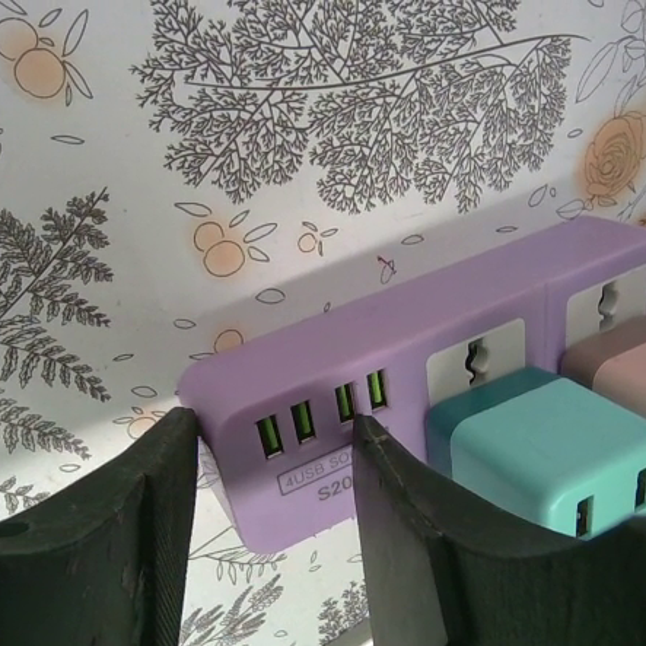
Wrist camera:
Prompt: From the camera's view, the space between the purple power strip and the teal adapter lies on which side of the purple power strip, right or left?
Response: right

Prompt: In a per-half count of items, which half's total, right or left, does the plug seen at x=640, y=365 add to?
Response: right

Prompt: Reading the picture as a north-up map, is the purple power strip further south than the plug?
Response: yes

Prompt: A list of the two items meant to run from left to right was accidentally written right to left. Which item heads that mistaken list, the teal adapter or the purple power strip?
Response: the teal adapter

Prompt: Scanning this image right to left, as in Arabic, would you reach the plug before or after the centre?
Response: before

